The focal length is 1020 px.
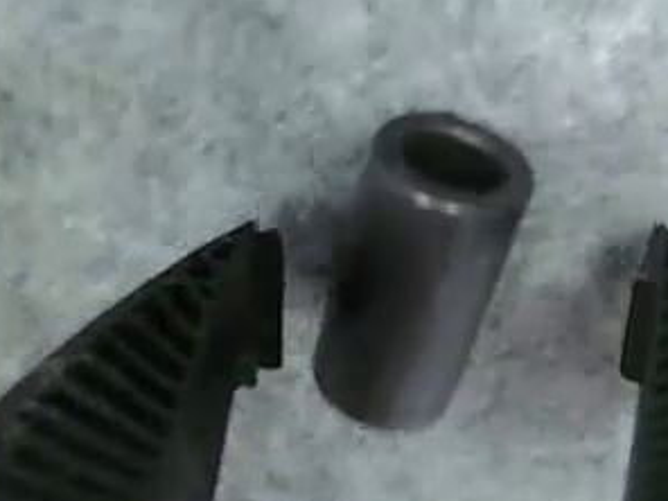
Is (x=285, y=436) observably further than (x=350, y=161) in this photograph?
Yes

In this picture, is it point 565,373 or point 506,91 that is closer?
point 506,91

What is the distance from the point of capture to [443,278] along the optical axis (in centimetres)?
10.3

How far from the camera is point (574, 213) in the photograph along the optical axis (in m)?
0.12

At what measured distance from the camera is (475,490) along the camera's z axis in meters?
0.15

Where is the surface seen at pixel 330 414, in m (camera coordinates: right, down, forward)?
(0.000, 0.022, 0.141)

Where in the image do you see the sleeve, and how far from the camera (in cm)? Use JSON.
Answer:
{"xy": [418, 269], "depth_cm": 10.3}

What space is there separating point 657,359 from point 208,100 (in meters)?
0.05

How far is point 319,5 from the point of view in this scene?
0.10m

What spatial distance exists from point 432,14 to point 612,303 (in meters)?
0.04

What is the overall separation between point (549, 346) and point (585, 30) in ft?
0.15

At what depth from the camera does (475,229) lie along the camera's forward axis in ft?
0.33

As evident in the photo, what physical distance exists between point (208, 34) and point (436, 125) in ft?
0.09

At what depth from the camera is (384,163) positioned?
102 millimetres

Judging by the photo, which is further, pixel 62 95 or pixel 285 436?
pixel 285 436

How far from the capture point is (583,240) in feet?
0.39

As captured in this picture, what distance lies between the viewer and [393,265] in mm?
103

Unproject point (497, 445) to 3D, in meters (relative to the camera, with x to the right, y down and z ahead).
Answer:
(0.022, 0.026, 0.143)
